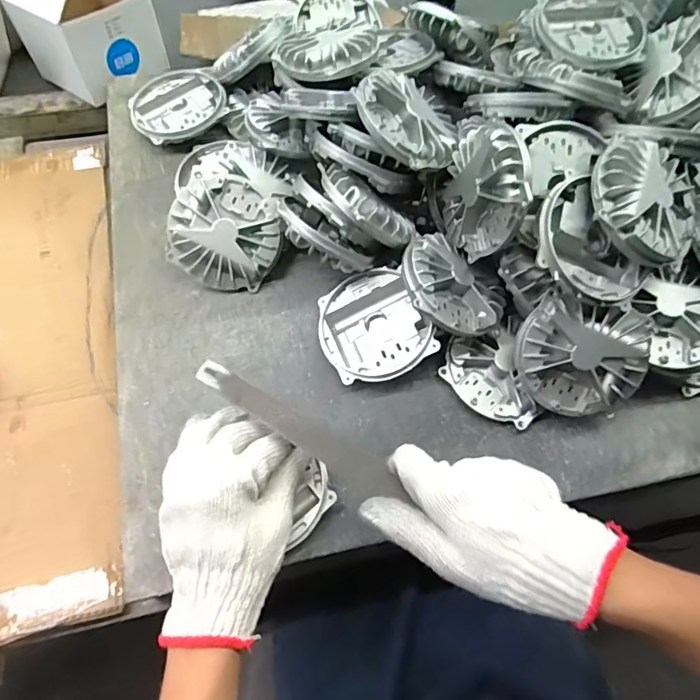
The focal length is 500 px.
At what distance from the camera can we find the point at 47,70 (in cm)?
68.7

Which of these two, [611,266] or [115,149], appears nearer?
[611,266]

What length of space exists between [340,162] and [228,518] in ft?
1.049

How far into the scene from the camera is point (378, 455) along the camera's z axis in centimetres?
44.7

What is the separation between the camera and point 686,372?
44.6 centimetres

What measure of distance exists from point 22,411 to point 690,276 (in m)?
0.682

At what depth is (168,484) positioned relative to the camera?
1.202 ft

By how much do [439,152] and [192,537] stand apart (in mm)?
379

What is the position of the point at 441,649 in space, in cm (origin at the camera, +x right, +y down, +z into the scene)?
(9.3, 30.5, 50.6)

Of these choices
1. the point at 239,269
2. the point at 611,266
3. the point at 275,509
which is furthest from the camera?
the point at 239,269

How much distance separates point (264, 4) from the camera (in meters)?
0.743

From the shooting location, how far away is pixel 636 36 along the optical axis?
50.4 cm

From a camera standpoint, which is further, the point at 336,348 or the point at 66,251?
the point at 66,251

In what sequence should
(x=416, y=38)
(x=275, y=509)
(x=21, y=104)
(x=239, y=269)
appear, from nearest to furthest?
1. (x=275, y=509)
2. (x=239, y=269)
3. (x=416, y=38)
4. (x=21, y=104)

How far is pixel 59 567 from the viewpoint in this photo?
0.453 metres

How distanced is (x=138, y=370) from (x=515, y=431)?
35.7 centimetres

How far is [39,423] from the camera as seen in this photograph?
20.39 inches

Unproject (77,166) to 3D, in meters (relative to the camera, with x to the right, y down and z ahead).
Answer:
(-0.361, -0.243, 0.658)

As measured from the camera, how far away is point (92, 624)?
44.0 cm

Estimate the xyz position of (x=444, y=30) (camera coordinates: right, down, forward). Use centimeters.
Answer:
(10.5, -35.5, 55.3)

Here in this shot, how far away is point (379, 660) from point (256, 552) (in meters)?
0.241

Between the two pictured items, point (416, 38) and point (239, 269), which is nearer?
point (239, 269)

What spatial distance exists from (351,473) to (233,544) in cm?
13.2
